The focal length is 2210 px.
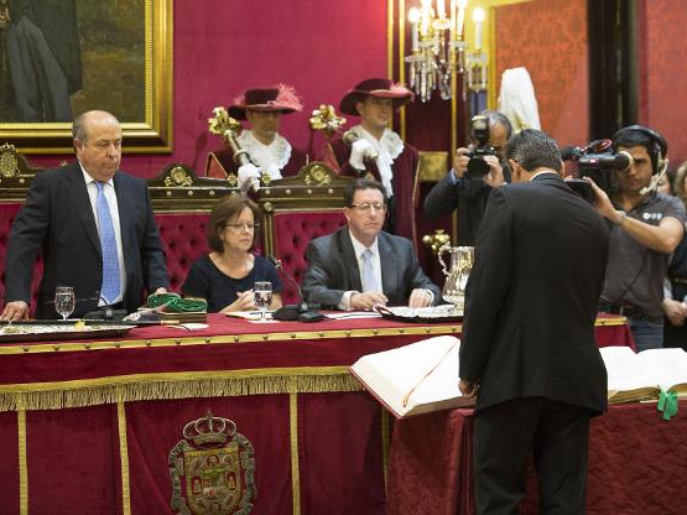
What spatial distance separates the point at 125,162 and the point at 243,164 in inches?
50.5

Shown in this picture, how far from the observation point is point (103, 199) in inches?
380

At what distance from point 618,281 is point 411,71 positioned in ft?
16.3

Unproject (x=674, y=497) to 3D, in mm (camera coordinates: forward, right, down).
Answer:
(7153, 1072, 777)

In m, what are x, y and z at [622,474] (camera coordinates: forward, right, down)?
(7.10, 0.90, 0.70)

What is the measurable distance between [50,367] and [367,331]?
1.31 metres

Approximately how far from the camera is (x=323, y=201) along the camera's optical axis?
494 inches

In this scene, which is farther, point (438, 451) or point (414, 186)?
point (414, 186)

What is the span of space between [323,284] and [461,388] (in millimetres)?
3525

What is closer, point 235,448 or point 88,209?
point 235,448

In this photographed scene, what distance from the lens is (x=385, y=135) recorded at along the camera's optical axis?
13.9 metres

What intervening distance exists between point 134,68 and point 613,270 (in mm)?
4735

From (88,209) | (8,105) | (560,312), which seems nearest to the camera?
(560,312)

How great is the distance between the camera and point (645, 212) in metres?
9.98

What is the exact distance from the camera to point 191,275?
10.00m

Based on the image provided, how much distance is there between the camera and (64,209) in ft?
31.1

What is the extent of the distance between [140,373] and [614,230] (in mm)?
3016

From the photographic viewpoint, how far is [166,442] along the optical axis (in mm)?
7832

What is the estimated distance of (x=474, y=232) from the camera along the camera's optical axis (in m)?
12.0

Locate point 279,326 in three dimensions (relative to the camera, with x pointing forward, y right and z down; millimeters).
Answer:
(8359, -244, 260)

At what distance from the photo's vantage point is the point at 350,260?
10102mm

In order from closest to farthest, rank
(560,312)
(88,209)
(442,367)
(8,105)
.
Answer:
1. (560,312)
2. (442,367)
3. (88,209)
4. (8,105)

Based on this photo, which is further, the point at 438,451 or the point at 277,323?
the point at 277,323
